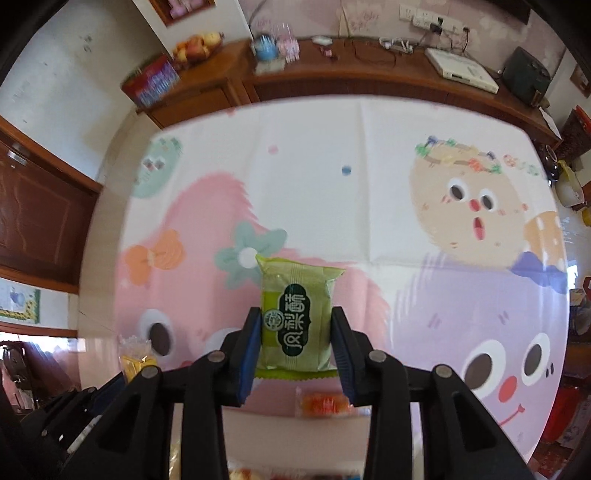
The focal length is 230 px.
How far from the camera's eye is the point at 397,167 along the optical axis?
0.721ft

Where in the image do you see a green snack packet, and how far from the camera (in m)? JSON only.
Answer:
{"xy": [296, 307], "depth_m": 0.113}

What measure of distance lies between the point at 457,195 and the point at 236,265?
248 mm

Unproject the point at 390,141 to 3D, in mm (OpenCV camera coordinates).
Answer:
(110, -116, 230)

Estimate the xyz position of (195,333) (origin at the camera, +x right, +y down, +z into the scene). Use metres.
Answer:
(-0.107, 0.097, 0.210)

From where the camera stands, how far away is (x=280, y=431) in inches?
6.37

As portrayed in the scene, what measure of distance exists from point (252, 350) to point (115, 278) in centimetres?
29.5

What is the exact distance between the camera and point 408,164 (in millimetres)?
219

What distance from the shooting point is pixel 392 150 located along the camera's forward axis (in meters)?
0.227

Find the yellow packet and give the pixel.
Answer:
(137, 359)

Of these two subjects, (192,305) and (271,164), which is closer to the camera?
(192,305)

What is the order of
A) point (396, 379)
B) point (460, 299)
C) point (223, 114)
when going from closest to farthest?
1. point (396, 379)
2. point (460, 299)
3. point (223, 114)

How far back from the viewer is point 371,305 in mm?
188

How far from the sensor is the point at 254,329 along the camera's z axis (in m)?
0.098

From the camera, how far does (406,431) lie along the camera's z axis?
0.039 meters

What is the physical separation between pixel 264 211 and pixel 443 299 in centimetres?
19.8

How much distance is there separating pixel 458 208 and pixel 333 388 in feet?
0.721

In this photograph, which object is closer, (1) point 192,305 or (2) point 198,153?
(1) point 192,305

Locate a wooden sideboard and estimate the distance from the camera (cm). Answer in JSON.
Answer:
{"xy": [369, 83], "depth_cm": 73.3}

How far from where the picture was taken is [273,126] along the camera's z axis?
0.266 m
